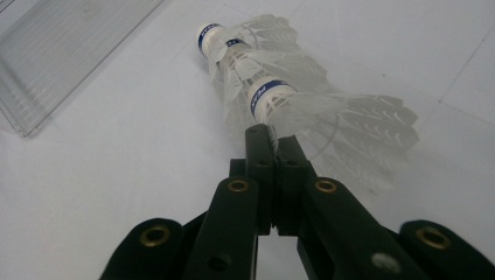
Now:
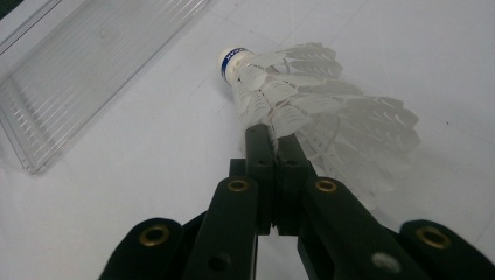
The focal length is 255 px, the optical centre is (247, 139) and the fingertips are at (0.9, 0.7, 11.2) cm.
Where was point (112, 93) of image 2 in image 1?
[98, 62]
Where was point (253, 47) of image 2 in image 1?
[226, 21]
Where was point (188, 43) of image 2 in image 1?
[168, 16]
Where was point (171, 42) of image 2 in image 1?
[151, 16]
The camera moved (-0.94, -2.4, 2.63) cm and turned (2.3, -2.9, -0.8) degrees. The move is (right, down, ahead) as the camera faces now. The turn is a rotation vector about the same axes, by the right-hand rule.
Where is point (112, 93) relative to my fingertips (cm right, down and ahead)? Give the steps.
Match in image 1: (98, 62)
Lens distortion: small
Without the rotation = (98, 62) rotated by (-2.3, 2.9, 0.8) degrees = (117, 73)
Shift in y = 73 - 93 = -20 px
Pixels from centre = 73 - 139 = -66 px
Depth = (focal length * move down - pixels from centre * move ahead) / shift = (255 * (-2.4) - (-66) * 2.63) / (-20) = (-612 - (-173.58)) / (-20) = -438.42 / (-20) = 21.9 cm
Right of the camera = (x - centre x) * depth / focal length = (112 - 247) * 21.9 / 255 = -11.6 cm
Down from the camera = (y - centre y) * depth / focal length = (93 - 139) * 21.9 / 255 = -4.0 cm
Offset = (right, down, depth) - fingertips = (-11.6, -4.0, 21.9) - (0.9, 0.7, 11.2) = (-12.5, -4.7, 10.7) cm
Would the fingertips close on that exact spot? no
